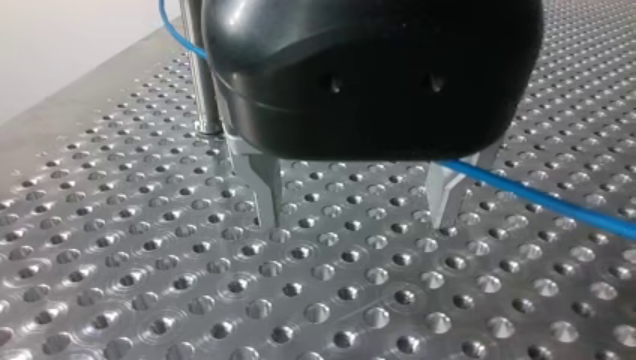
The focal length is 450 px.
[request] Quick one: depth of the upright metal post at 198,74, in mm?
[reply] 253
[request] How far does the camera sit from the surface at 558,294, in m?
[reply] 0.161
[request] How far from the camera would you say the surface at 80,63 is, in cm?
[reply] 109.3
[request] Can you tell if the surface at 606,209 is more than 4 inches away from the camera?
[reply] yes
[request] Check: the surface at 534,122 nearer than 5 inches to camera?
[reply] no
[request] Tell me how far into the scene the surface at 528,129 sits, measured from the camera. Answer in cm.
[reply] 27.3
